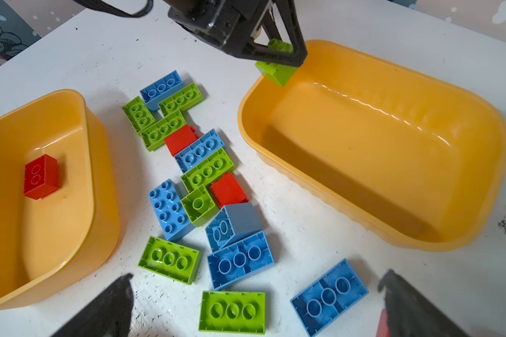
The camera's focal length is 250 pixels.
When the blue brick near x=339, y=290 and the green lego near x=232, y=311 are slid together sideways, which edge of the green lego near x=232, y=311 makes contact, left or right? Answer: right
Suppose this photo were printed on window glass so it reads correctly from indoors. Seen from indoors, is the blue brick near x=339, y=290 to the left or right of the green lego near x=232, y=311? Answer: right
